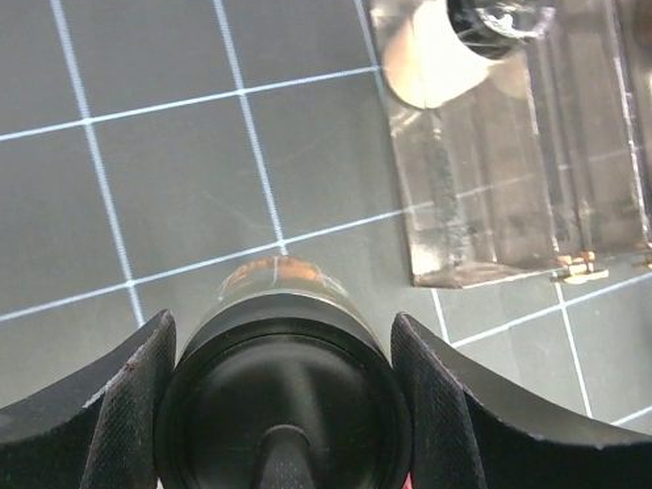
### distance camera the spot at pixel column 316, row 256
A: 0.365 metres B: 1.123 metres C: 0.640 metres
A

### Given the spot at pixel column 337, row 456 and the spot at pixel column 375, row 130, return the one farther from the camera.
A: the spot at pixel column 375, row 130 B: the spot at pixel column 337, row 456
A

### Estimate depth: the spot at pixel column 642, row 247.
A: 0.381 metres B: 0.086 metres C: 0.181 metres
A

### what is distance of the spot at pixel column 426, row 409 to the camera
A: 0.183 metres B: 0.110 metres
B

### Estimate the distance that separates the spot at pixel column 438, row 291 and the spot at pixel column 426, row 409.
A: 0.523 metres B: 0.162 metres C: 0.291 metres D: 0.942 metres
C

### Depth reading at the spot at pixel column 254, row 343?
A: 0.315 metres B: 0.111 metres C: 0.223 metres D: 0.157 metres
B

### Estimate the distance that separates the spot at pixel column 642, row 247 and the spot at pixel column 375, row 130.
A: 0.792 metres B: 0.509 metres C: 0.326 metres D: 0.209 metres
D

